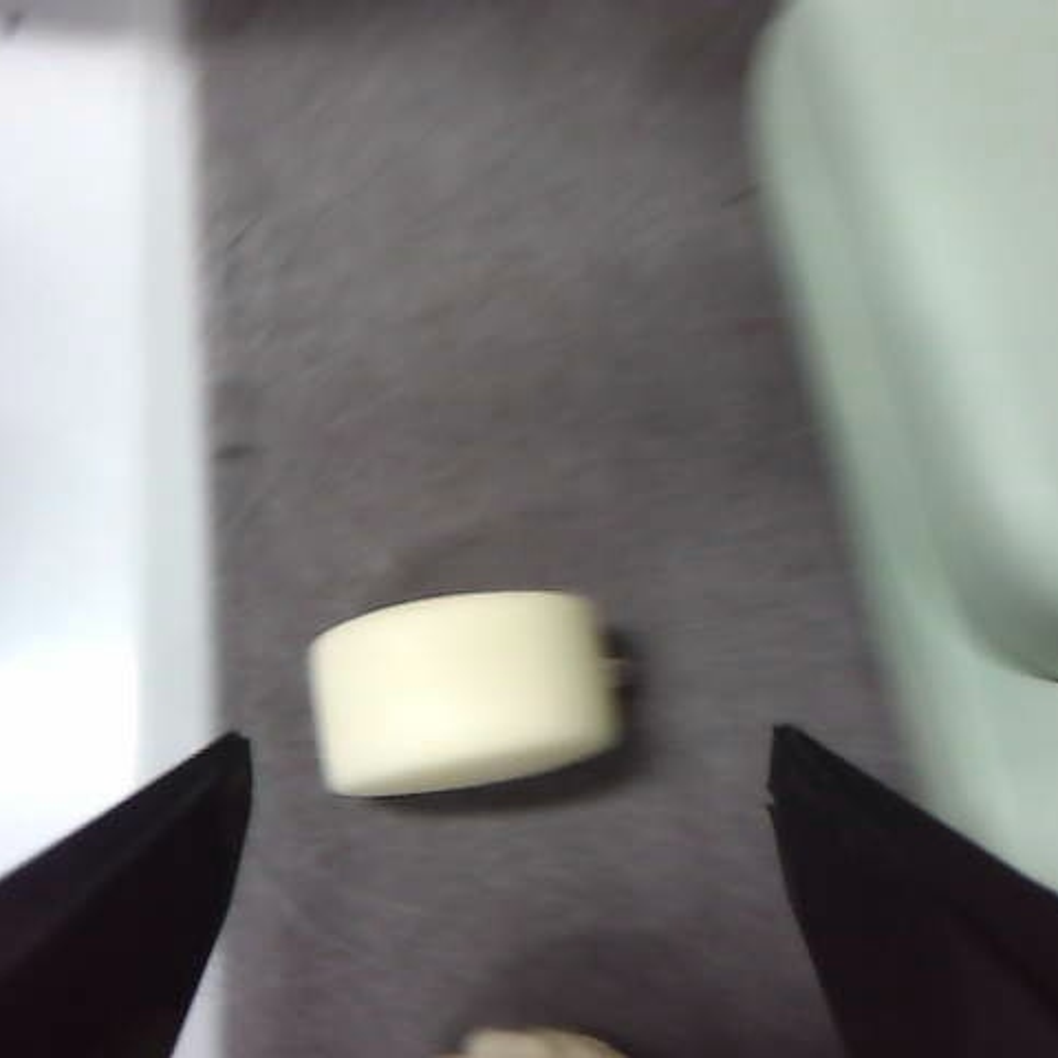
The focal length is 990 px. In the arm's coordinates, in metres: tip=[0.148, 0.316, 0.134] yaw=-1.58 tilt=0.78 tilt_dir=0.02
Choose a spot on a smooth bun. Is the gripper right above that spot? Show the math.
Smooth bun: pixel (466, 691)
Going straight down, the gripper lands at: (520, 847)
Error right in the image ~ -0.010 m
Error up in the image ~ 0.025 m
Image right, in the arm's axes = (cos(yaw), sin(yaw)) = (cos(-1.58), sin(-1.58)) = (-0.009, -1.000)
Image up, in the arm's axes = (-sin(yaw), cos(yaw)) = (1.000, -0.009)
Move = error right * image right + error up * image up = -0.010 * (-0.009, -1.000) + 0.025 * (1.000, -0.009) = (0.025, 0.010) m
Target = tip + move = (0.148, 0.316) + (0.025, 0.010) = (0.173, 0.326) m
Length of the move = sqrt(0.025**2 + 0.010**2) = 0.027 m
Lined up (within 0.02 m)? 0.027 >= 0.02, so no
